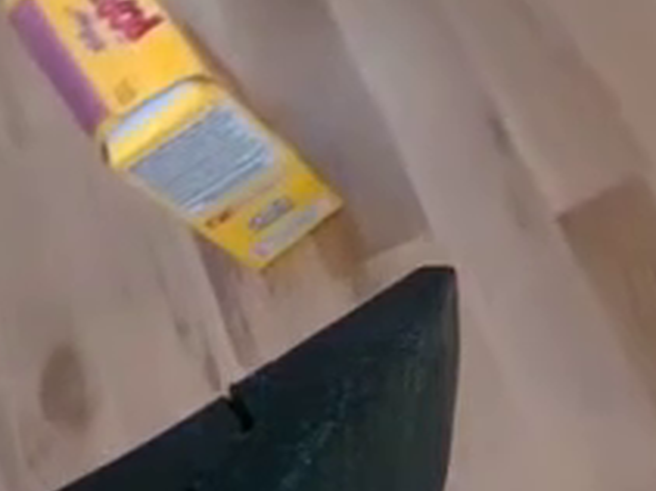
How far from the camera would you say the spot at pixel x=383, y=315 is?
About 0.094 m
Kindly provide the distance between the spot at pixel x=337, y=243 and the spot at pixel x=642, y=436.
About 0.141 m
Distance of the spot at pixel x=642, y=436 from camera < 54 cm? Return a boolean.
True
